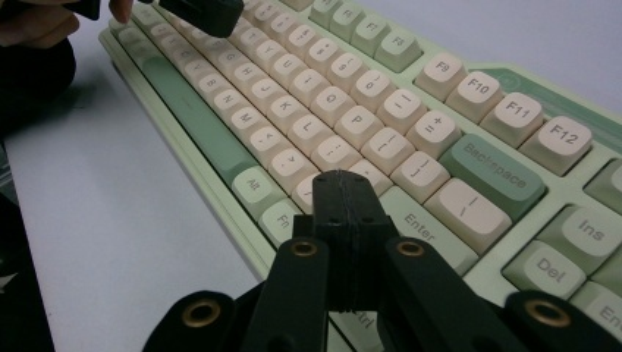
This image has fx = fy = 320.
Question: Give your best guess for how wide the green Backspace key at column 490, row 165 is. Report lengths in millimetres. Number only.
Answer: 18

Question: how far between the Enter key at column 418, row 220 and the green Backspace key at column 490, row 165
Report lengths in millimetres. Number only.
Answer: 37

